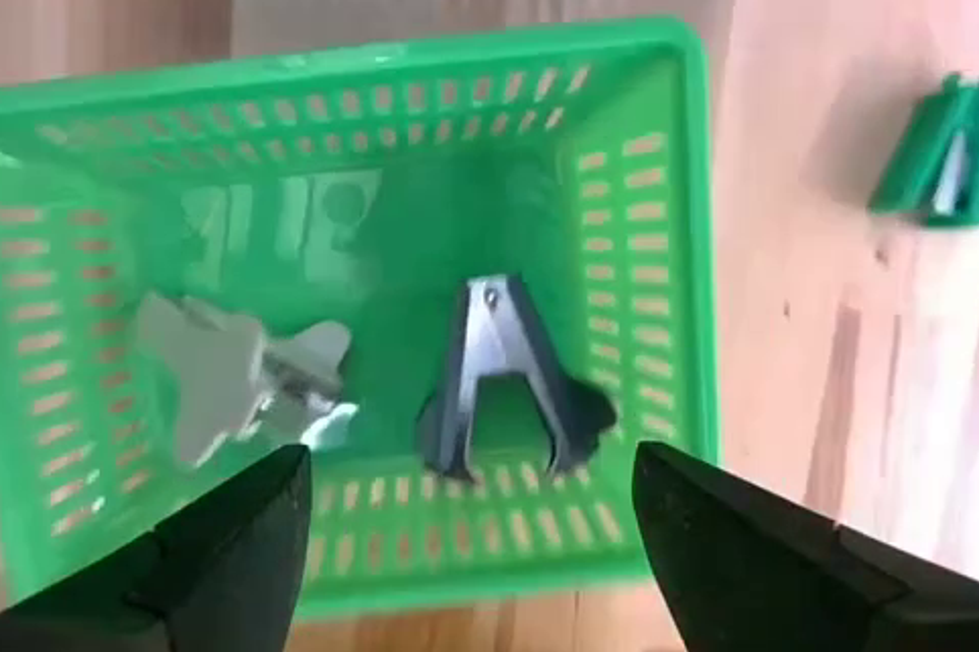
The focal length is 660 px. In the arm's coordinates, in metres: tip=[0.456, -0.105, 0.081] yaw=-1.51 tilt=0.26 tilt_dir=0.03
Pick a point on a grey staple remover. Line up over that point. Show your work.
Grey staple remover: pixel (236, 376)
Going straight down, the gripper lands at: (456, 405)
Offset right in the image ≈ -0.050 m
Offset up in the image ≈ 0.010 m
Image right, in the arm's axes = (cos(yaw), sin(yaw)) = (cos(-1.51), sin(-1.51)) = (0.061, -0.998)
Image up, in the arm's axes = (-sin(yaw), cos(yaw)) = (0.998, 0.061)
Move = offset right × image right + offset up × image up = -0.050 × (0.061, -0.998) + 0.010 × (0.998, 0.061) = (0.007, 0.051) m
Target = tip + move = (0.456, -0.105) + (0.007, 0.051) = (0.463, -0.054) m
Distance to move = √(0.007² + 0.051²) = 0.051 m
Lined up already (within 0.02 m)? 0.051 ≥ 0.02, so no
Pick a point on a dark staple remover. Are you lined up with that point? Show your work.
Dark staple remover: pixel (490, 344)
Going straight down, the gripper lands at: (456, 405)
Offset right in the image ≈ 0.009 m
Offset up in the image ≈ 0.015 m
Image right, in the arm's axes = (cos(yaw), sin(yaw)) = (cos(-1.51), sin(-1.51)) = (0.061, -0.998)
Image up, in the arm's axes = (-sin(yaw), cos(yaw)) = (0.998, 0.061)
Move = offset right × image right + offset up × image up = 0.009 × (0.061, -0.998) + 0.015 × (0.998, 0.061) = (0.016, -0.008) m
Target = tip + move = (0.456, -0.105) + (0.016, -0.008) = (0.472, -0.113) m
Distance to move = √(0.016² + (-0.008)²) = 0.018 m
Lined up (within 0.02 m)? 0.018 < 0.02, so yes
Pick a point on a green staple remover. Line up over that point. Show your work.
Green staple remover: pixel (957, 153)
Going straight down, the gripper lands at: (456, 405)
Offset right in the image ≈ 0.131 m
Offset up in the image ≈ 0.066 m
Image right, in the arm's axes = (cos(yaw), sin(yaw)) = (cos(-1.51), sin(-1.51)) = (0.061, -0.998)
Image up, in the arm's axes = (-sin(yaw), cos(yaw)) = (0.998, 0.061)
Move = offset right × image right + offset up × image up = 0.131 × (0.061, -0.998) + 0.066 × (0.998, 0.061) = (0.074, -0.127) m
Target = tip + move = (0.456, -0.105) + (0.074, -0.127) = (0.530, -0.232) m
Distance to move = √(0.074² + (-0.127)²) = 0.147 m
Lined up already (within 0.02 m)? 0.147 ≥ 0.02, so no
